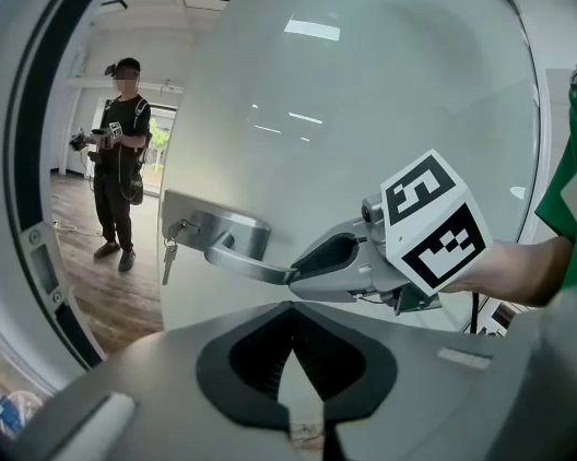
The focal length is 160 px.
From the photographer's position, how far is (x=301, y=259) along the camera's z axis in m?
0.192

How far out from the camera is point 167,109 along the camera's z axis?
89.28 inches

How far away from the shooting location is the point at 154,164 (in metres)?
2.628

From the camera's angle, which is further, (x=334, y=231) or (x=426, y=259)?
(x=334, y=231)

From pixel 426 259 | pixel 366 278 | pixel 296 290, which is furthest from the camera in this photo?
pixel 296 290

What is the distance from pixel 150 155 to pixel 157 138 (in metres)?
0.381

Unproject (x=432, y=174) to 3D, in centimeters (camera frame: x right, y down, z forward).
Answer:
(9.5, -3.6, 8.4)

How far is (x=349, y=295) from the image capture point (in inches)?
5.29

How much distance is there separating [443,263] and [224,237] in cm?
21.2

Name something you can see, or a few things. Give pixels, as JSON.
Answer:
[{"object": "hanging key", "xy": [168, 257]}, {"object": "person", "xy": [118, 164]}]

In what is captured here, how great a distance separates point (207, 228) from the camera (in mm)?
206

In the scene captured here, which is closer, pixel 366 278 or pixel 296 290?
pixel 366 278

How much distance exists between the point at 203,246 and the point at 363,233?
199 mm

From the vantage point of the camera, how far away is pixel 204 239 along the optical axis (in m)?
0.209

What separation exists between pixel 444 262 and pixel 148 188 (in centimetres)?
384.2

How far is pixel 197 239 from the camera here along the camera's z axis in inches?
8.21

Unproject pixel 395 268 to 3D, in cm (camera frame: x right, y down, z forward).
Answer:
(7.8, 2.9, 10.8)

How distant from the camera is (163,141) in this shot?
252.3cm
